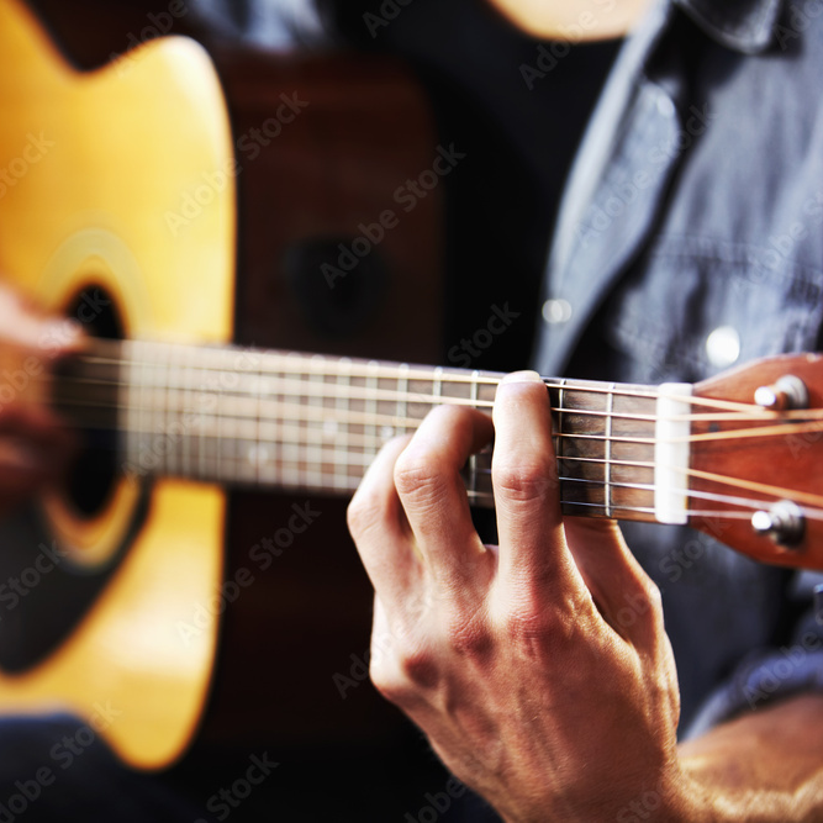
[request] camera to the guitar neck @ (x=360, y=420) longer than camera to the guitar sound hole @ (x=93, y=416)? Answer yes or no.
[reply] no
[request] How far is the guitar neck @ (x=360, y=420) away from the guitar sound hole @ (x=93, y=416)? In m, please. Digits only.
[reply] 0.156
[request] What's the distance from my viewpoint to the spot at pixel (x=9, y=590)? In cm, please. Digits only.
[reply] 59.4
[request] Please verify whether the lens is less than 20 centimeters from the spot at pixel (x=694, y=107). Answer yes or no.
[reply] no
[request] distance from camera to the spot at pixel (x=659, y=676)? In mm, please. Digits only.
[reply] 354
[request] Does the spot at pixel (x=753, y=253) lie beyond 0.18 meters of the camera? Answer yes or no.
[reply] yes
